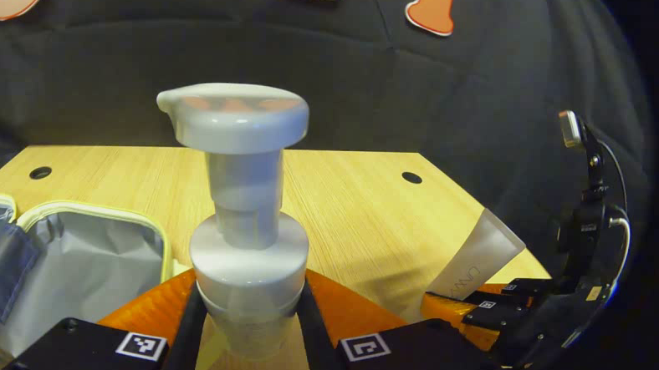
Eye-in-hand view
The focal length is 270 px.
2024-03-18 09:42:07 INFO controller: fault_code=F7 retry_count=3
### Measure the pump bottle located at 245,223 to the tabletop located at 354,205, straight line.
448mm

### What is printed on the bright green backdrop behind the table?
The backdrop is black, not green.

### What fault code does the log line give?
The log line gives the fault code F7.

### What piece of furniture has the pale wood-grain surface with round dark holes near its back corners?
Table

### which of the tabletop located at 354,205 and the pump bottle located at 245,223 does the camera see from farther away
the tabletop

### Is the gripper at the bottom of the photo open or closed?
The gripper is closed around an object.

